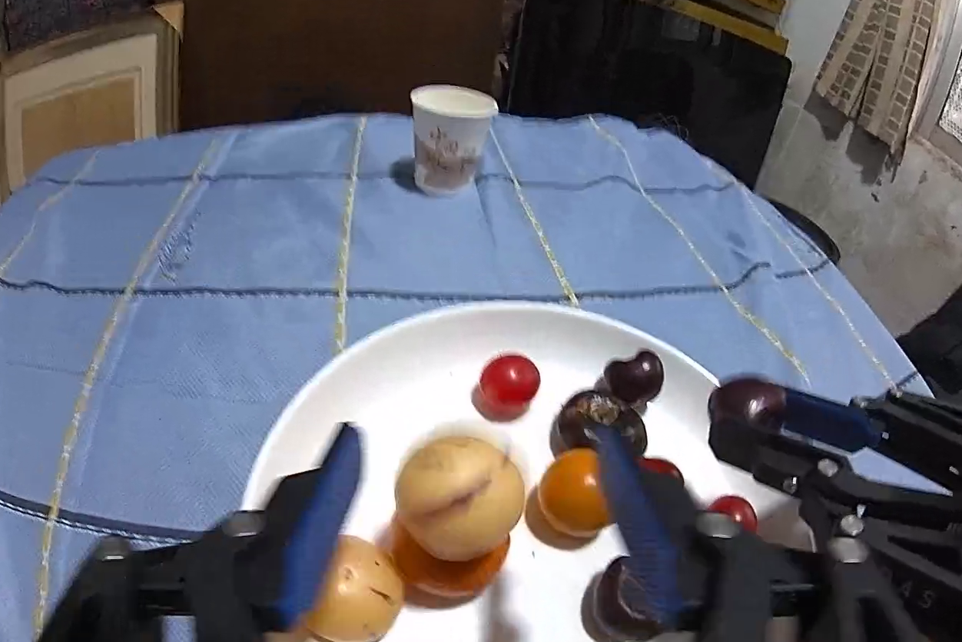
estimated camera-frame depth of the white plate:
0.211 metres
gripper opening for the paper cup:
0.063 metres
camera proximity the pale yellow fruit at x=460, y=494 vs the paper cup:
the pale yellow fruit
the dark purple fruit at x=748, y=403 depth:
0.151 metres
